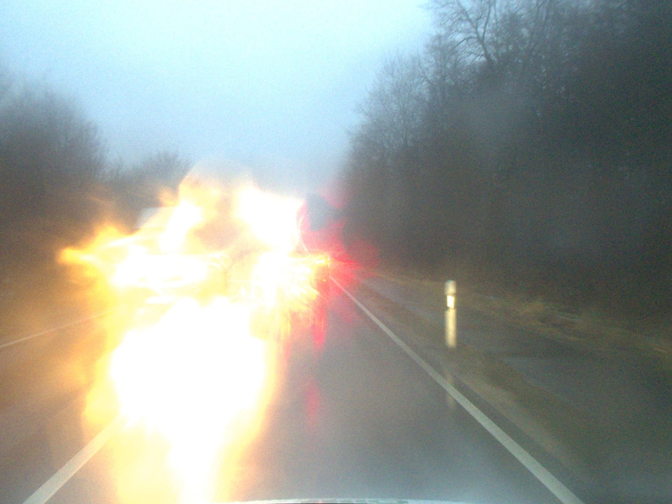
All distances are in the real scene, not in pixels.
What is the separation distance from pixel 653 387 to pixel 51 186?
68.6ft

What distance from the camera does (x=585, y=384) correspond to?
8864 millimetres

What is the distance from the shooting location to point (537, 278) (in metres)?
29.4

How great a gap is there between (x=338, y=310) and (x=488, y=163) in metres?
20.2

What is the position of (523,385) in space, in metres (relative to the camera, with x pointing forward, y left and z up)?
(8.06, -2.21, -1.50)

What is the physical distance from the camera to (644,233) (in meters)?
23.9

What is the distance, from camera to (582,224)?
28.3 m

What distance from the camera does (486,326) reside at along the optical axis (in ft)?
36.7

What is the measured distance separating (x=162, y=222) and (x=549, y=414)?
1363cm

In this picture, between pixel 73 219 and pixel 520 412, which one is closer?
pixel 520 412

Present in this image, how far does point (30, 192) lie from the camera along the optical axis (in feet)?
77.6

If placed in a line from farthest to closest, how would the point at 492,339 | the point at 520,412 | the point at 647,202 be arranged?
the point at 647,202 → the point at 492,339 → the point at 520,412

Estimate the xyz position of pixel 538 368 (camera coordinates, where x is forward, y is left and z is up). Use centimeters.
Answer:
(971, -287, -158)

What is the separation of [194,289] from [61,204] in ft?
34.8

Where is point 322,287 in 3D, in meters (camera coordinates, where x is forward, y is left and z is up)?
(21.32, 0.44, -1.08)

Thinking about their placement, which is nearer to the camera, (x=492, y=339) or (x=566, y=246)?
(x=492, y=339)

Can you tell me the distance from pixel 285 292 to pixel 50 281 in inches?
572

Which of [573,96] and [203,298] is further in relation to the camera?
[573,96]

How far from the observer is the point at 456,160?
40835mm

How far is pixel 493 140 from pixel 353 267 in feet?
73.5

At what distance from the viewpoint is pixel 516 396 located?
770 cm

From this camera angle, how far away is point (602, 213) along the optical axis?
2420 centimetres

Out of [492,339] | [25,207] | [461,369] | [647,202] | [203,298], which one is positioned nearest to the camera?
[461,369]
